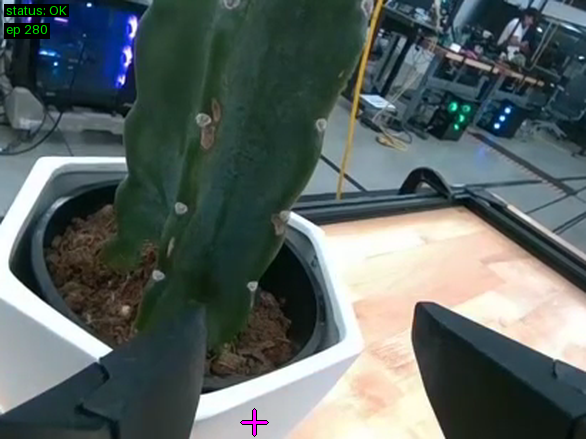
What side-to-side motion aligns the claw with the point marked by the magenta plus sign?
Left 1.6 cm.
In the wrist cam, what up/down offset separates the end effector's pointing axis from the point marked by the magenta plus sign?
Down 5.2 cm.
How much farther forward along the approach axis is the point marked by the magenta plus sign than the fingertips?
About 2.7 cm.
